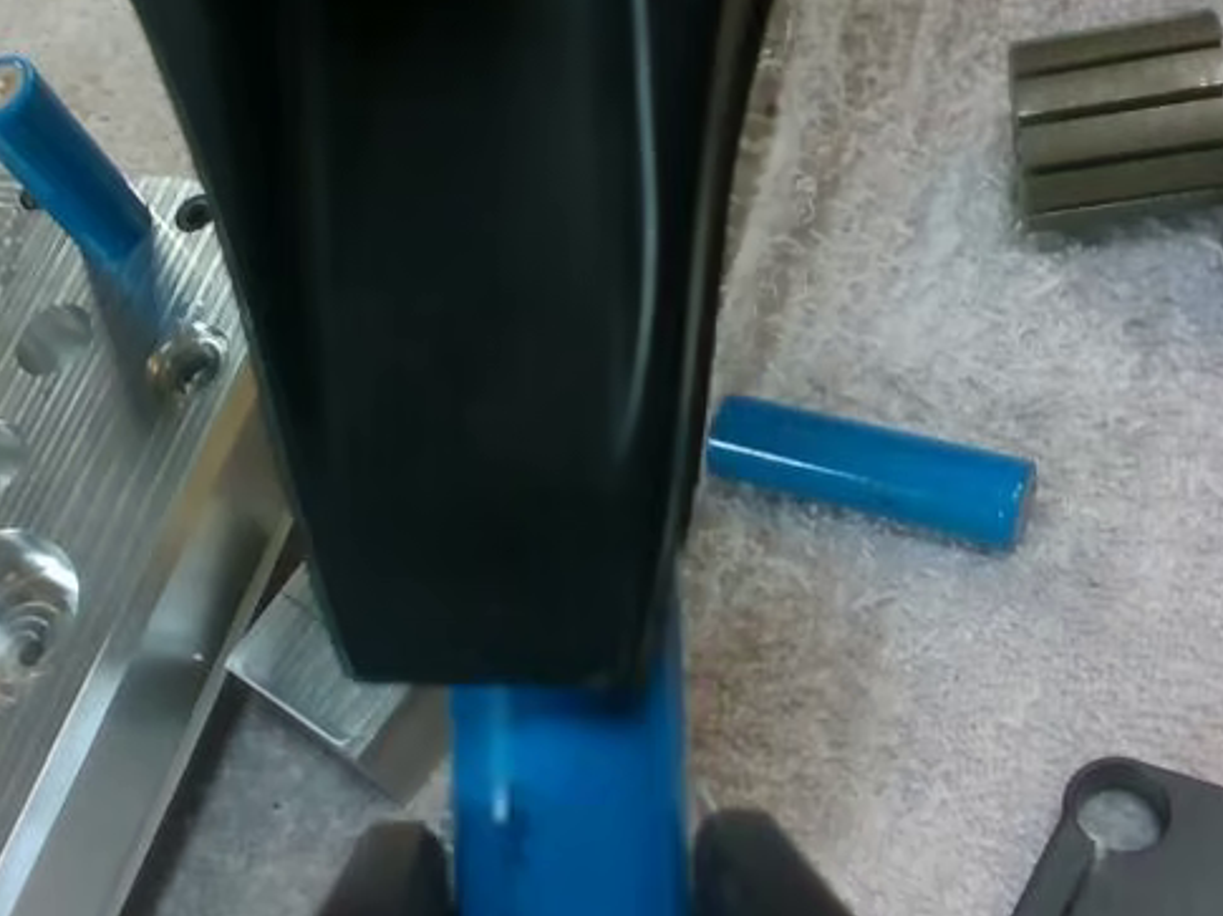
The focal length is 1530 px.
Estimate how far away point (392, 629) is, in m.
0.10
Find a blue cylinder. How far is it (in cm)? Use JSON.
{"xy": [964, 493], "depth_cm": 30.1}
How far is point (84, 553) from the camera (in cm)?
30.9
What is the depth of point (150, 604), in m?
0.30
